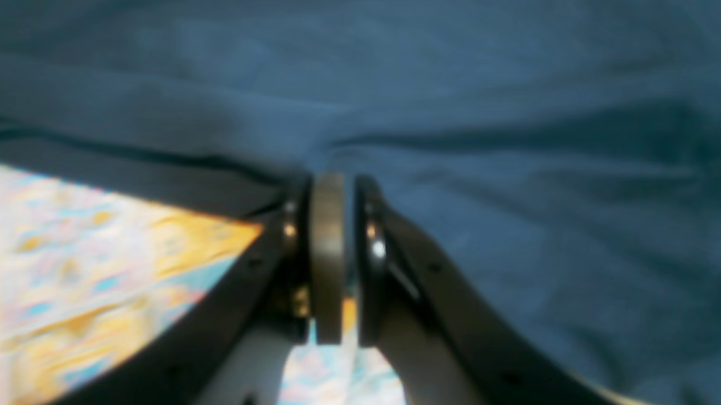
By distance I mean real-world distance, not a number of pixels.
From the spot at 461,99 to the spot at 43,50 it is twenty-six centimetres.
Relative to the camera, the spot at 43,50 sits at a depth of twenty-five centimetres.
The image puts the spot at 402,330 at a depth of eight centimetres.
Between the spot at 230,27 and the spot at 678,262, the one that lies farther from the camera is the spot at 230,27.
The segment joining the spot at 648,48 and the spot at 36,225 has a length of thirty-five centimetres.
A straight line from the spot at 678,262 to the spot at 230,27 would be twenty-seven centimetres long.
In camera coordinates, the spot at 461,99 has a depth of twenty-one centimetres.
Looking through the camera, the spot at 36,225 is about twenty-two centimetres away.
